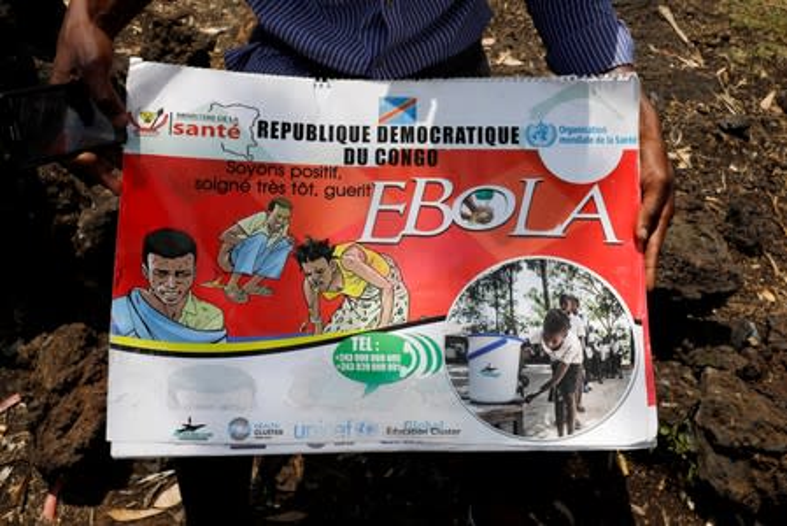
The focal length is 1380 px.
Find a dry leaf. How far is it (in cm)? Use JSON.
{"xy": [132, 514], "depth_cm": 156.3}
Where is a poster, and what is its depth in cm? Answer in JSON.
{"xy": [375, 267], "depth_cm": 116.9}
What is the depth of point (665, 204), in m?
1.204
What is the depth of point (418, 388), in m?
1.161
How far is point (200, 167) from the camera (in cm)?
115.0
